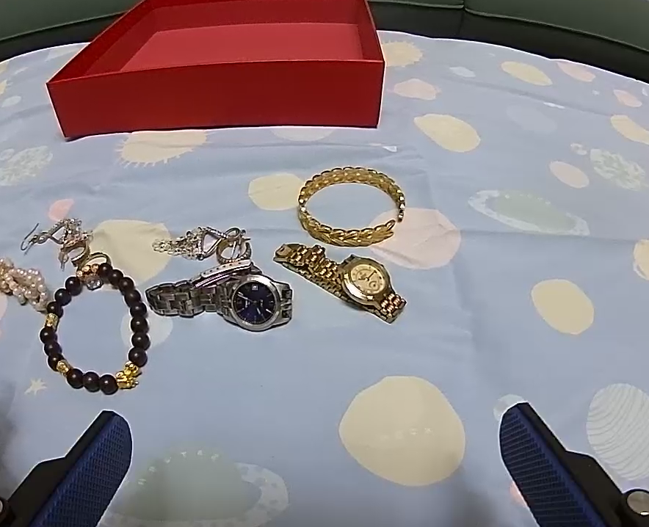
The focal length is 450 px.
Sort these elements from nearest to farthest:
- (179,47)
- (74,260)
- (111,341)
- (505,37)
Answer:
(111,341) → (74,260) → (179,47) → (505,37)

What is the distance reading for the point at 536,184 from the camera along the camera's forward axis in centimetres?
26.3

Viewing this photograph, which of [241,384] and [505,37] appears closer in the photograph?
[241,384]

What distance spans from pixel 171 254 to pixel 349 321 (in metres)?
0.096

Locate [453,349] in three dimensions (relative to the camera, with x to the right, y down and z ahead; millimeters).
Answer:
(54, 36, 183)

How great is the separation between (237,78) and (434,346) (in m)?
0.204

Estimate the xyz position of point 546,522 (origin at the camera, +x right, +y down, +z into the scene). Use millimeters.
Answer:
(50, 56, 79)

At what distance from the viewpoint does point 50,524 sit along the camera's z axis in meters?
0.062

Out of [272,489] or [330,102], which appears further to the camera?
[330,102]

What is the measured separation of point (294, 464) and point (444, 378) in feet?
0.226

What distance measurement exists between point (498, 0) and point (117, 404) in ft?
3.304

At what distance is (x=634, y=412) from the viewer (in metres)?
0.158

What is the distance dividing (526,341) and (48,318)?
0.221 metres

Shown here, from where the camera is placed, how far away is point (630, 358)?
0.177 m

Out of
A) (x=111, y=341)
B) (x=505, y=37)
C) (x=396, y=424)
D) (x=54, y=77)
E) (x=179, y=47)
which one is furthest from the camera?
(x=505, y=37)

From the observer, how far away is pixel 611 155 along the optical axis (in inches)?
11.63

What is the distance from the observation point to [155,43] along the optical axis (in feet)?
1.399

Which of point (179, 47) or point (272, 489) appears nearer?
point (272, 489)

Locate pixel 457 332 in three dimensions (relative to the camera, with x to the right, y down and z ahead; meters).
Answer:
(0.058, 0.030, 0.189)

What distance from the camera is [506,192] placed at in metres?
0.255

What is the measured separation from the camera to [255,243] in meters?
0.223

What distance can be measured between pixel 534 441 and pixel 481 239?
15.1 cm

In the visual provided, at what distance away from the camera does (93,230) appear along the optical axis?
23.1 cm
